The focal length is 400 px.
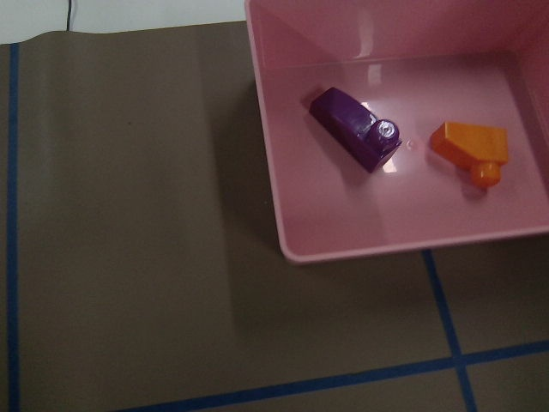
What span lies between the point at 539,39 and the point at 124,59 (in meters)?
0.451

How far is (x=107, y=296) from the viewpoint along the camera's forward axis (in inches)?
14.57

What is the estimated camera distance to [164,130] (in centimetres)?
41.7

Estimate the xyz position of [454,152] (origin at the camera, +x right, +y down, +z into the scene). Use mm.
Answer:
(180, -56, 400)

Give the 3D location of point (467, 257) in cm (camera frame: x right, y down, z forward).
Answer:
(19.0, 4.8, 39.3)

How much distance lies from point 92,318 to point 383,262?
27.8 centimetres

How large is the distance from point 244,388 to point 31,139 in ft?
1.068

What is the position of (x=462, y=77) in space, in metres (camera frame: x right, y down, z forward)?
(0.211, -0.147, 0.449)

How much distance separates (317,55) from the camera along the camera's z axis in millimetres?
432

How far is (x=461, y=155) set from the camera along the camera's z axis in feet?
1.299

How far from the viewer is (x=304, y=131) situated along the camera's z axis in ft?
1.381

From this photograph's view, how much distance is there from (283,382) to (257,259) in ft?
0.368

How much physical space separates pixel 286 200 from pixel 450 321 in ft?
0.634

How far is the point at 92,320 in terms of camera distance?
1.193ft

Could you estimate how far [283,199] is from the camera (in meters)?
0.399

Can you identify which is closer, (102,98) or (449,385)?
(449,385)

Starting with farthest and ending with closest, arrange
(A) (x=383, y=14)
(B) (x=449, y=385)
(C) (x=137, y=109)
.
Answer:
(C) (x=137, y=109)
(A) (x=383, y=14)
(B) (x=449, y=385)

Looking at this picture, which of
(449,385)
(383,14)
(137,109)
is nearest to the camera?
(449,385)

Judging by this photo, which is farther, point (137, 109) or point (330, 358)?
point (137, 109)

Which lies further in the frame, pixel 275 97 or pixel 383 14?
pixel 275 97

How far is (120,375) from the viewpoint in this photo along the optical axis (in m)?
0.352

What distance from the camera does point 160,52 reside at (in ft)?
1.453

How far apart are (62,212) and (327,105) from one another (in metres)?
0.282
